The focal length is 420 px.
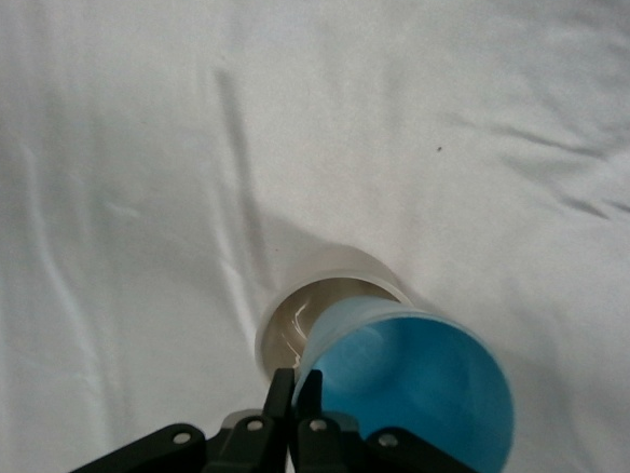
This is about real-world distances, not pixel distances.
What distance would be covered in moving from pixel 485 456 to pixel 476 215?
174mm

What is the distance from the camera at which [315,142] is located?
0.290 meters

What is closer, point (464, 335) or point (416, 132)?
point (464, 335)

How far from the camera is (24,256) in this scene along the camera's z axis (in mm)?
315

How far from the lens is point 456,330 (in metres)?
0.189

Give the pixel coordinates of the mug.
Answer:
(318,308)

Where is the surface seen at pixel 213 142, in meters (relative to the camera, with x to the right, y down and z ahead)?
(-0.071, -0.065, 0.293)

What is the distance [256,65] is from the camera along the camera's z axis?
284mm

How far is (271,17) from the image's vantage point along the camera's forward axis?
279mm

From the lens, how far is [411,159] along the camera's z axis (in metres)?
0.288

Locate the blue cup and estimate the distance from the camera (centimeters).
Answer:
[416,389], 20.3 centimeters

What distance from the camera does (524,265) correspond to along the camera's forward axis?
0.970ft

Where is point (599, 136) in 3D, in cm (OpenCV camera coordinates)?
(19.3, -6.8, 27.9)

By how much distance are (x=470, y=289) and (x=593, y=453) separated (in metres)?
0.168

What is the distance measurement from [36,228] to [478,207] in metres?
0.321

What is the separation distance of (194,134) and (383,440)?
24.5 centimetres

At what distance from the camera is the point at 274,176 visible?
0.295m

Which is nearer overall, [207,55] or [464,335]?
[464,335]
